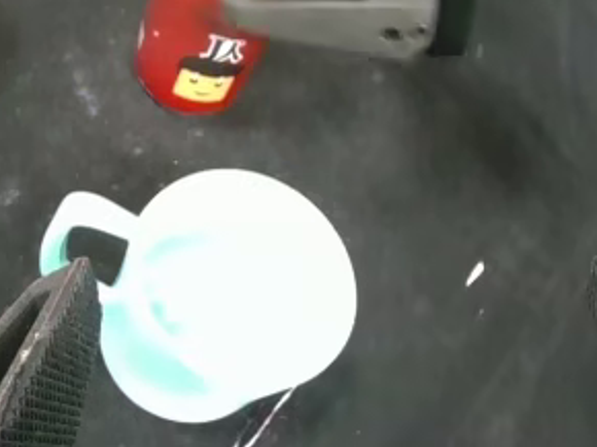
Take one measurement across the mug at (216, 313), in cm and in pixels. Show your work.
Physical span ≈ 7.4 cm
Edges: (163, 192), (255, 401)
Span in the image = √((255 - 163)² + (401 - 192)²) = 228 px
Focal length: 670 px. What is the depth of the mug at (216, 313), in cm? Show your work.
Distance = focal length · physical span / span in the image = 670 · 7.4 / 228 = 21.7 cm
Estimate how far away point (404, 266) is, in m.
0.374
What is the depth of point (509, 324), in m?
0.392
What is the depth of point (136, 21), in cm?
35.4
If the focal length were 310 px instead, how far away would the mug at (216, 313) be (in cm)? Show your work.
Distance = focal length · physical span / span in the image = 310 · 7.4 / 228 = 10.1 cm
